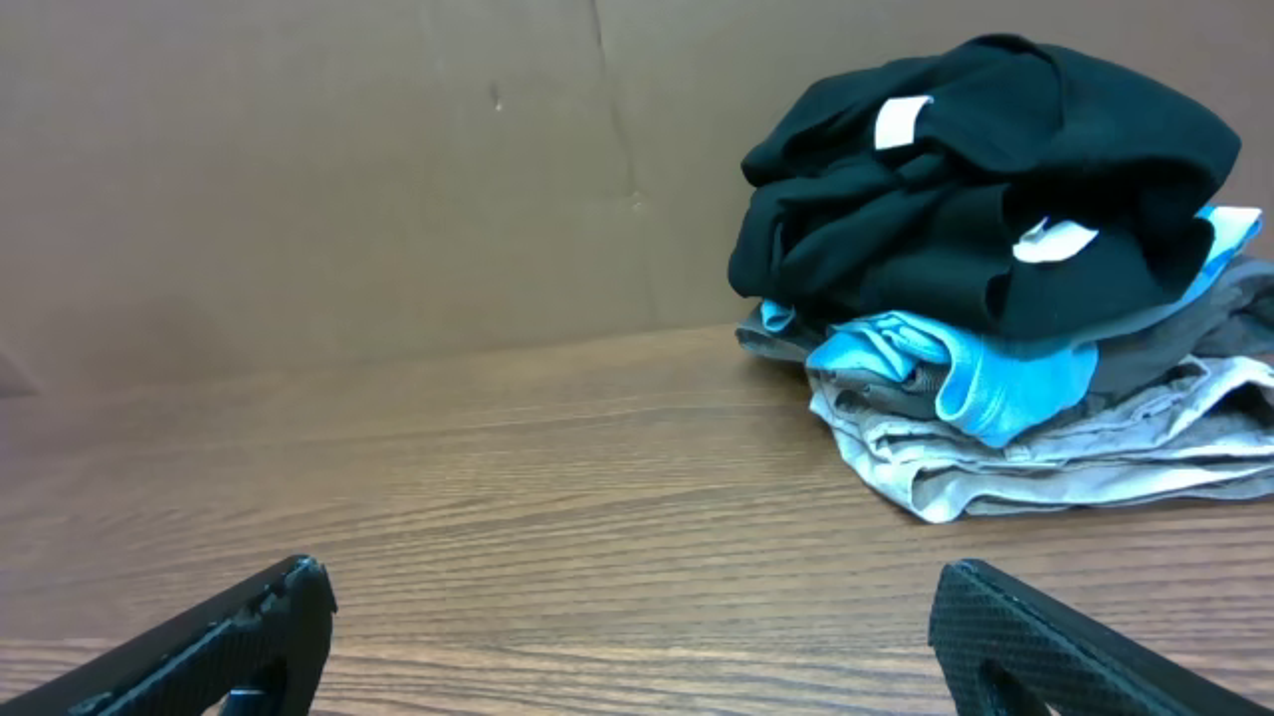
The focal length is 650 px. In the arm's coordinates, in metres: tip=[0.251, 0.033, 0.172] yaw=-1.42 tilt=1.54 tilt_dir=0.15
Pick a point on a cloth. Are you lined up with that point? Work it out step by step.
Cloth: at (1179, 440)
Where the gripper would land if lowered straight down: below the picture
Offset right in the picture ≈ 0.251 m
Offset up in the picture ≈ 0.201 m
Picture right, in the arm's axes = (cos(yaw), sin(yaw)) = (cos(-1.42), sin(-1.42)) = (0.150, -0.989)
Picture up, in the arm's axes = (-sin(yaw), cos(yaw)) = (0.989, 0.150)
Move = offset right × picture right + offset up × picture up = 0.251 × (0.150, -0.989) + 0.201 × (0.989, 0.150) = (0.236, -0.218) m
Goal = tip + move = (0.251, 0.033) + (0.236, -0.218) = (0.487, -0.185) m
Distance to move = √(0.236² + (-0.218)²) = 0.321 m
Lined up (within 0.02 m)? 0.321 ≥ 0.02, so no
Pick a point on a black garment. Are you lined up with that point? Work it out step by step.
Black garment: at (1060, 138)
Where the gripper would land if lowered straight down: below the picture
Offset right in the picture ≈ 0.213 m
Offset up in the picture ≈ 0.263 m
Picture right, in the arm's axes = (cos(yaw), sin(yaw)) = (cos(-1.42), sin(-1.42)) = (0.150, -0.989)
Picture up, in the arm's axes = (-sin(yaw), cos(yaw)) = (0.989, 0.150)
Move = offset right × picture right + offset up × picture up = 0.213 × (0.150, -0.989) + 0.263 × (0.989, 0.150) = (0.292, -0.171) m
Goal = tip + move = (0.251, 0.033) + (0.292, -0.171) = (0.543, -0.138) m
Distance to move = √(0.292² + (-0.171)²) = 0.338 m
Lined up (within 0.02 m)? 0.338 ≥ 0.02, so no
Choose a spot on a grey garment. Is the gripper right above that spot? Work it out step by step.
Grey garment: at (1223, 327)
Where the gripper would land if lowered straight down: below the picture
Offset right in the picture ≈ 0.304 m
Offset up in the picture ≈ 0.250 m
Picture right, in the arm's axes = (cos(yaw), sin(yaw)) = (cos(-1.42), sin(-1.42)) = (0.150, -0.989)
Picture up, in the arm's axes = (-sin(yaw), cos(yaw)) = (0.989, 0.150)
Move = offset right × picture right + offset up × picture up = 0.304 × (0.150, -0.989) + 0.250 × (0.989, 0.150) = (0.293, -0.263) m
Goal = tip + move = (0.251, 0.033) + (0.293, -0.263) = (0.544, -0.230) m
Distance to move = √(0.293² + (-0.263)²) = 0.394 m
Lined up (within 0.02 m)? 0.394 ≥ 0.02, so no
